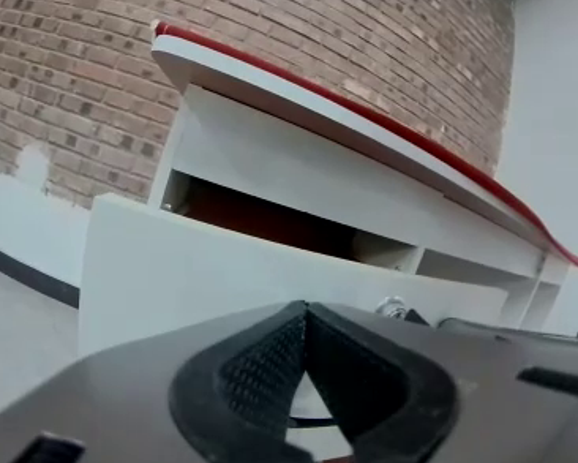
Between the point at (409, 214) and the red-edged worktop seen at (319, 108), which is further from where the shot was taken? The point at (409, 214).
Could you estimate how far the drawer seen at (201, 264) is from the camera (inches)? 4.2 in.
In the actual world, the drawer seen at (201, 264) is how far from the red-edged worktop seen at (319, 108) (inches)? 5.0 in.
How far are the point at (168, 233) and the point at (510, 144) from each other (inches)? 65.0 in.
The point at (283, 98) is how far from the camera (inches)? 5.8 in.
If I'm looking through this camera, how far away is the point at (168, 233) (inches)? 4.0 in.
If you stretched a string from the point at (409, 214) straight to the point at (82, 231), how long would it be (inches)? 36.4 in.
Who's closer to the camera, the point at (308, 275) or the point at (82, 231)? The point at (308, 275).
